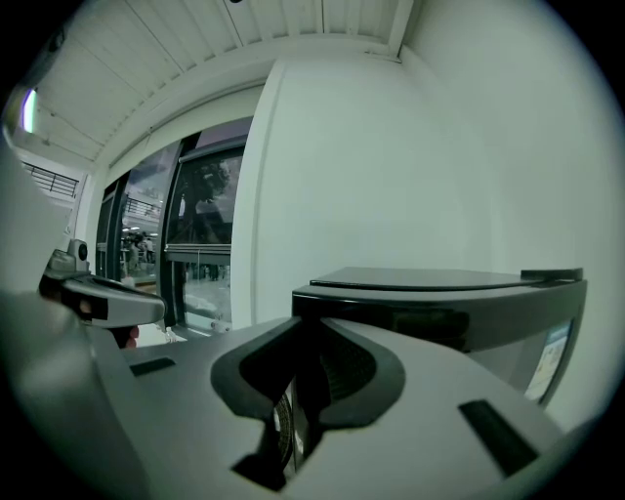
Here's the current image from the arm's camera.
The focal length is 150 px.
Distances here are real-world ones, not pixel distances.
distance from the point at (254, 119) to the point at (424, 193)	35 inches
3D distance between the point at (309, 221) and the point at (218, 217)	28 inches
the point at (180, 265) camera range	38 inches
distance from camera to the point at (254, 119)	24 inches
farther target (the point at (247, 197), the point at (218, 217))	The point at (218, 217)
